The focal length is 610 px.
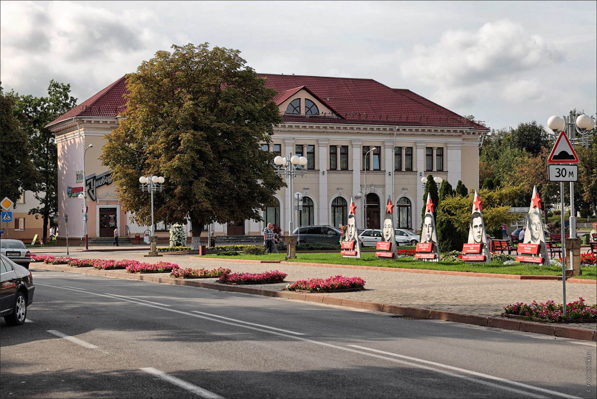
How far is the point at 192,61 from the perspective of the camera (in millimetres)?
38188

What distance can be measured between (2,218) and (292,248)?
1601 cm

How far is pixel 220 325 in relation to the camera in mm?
10617

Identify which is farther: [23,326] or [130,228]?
[130,228]

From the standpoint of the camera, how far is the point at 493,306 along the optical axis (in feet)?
41.5

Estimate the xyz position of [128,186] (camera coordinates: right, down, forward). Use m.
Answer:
(-10.71, -0.85, 38.25)

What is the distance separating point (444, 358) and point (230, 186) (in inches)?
1197

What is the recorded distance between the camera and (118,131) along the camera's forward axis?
39.5 meters

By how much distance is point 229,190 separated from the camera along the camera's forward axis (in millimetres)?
37500

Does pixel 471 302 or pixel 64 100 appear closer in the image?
pixel 471 302

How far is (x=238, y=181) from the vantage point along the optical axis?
123 feet

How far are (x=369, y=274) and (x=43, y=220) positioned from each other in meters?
50.6

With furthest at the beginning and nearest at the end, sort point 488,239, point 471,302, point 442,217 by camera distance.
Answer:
point 442,217, point 488,239, point 471,302

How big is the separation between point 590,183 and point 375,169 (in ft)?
81.5

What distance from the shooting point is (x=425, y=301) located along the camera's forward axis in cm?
1362

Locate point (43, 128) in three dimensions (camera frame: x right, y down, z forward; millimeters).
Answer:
(-26020, -7223, 61844)

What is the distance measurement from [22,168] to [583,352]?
55564 millimetres

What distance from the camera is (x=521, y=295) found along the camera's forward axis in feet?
46.6

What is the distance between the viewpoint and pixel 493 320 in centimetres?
1094

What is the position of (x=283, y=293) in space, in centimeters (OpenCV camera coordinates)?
(-38, 245, 1583)

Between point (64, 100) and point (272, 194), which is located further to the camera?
point (64, 100)

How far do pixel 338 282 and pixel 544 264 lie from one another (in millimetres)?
8521

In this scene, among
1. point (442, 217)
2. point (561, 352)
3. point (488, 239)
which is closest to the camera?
point (561, 352)
